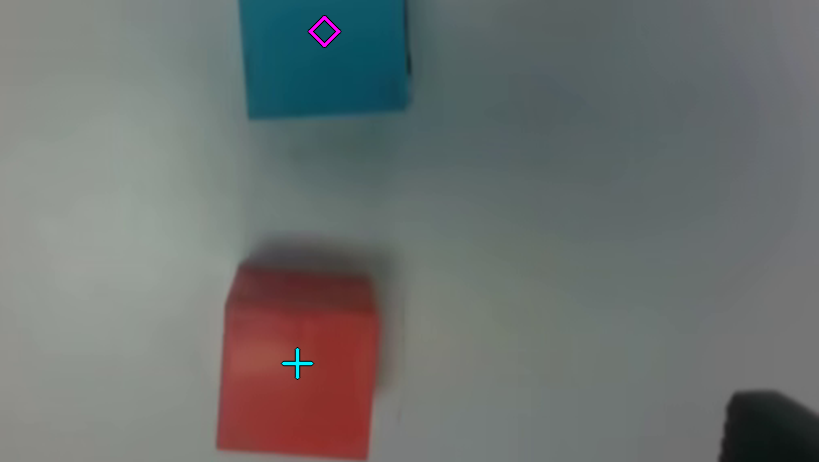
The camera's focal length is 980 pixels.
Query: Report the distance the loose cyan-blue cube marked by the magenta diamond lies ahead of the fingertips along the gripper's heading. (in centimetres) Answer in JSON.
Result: {"answer_cm": 13.8}
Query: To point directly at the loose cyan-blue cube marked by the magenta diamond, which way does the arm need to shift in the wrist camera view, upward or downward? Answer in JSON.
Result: {"answer": "up"}
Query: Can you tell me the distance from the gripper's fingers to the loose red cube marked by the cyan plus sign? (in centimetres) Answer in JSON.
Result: {"answer_cm": 13.4}
